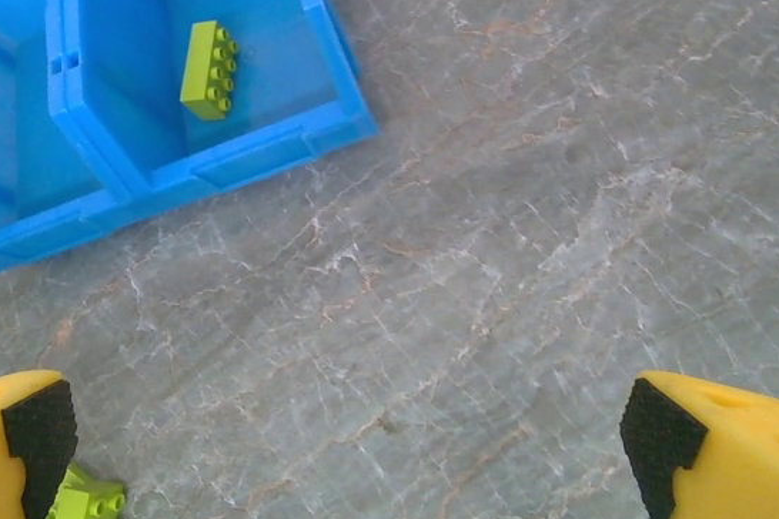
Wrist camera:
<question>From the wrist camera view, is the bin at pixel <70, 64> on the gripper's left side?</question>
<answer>yes</answer>
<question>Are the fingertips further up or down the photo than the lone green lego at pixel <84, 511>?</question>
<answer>up</answer>
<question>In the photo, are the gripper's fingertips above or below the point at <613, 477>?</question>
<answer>above</answer>
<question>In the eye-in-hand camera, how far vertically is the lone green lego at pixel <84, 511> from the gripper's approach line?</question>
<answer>down 22.5 centimetres</answer>
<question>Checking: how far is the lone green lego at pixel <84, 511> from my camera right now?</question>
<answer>~30.8 centimetres</answer>
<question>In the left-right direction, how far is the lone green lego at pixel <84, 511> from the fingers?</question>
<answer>left 14.6 centimetres</answer>
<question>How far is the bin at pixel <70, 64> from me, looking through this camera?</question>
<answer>~31.6 centimetres</answer>
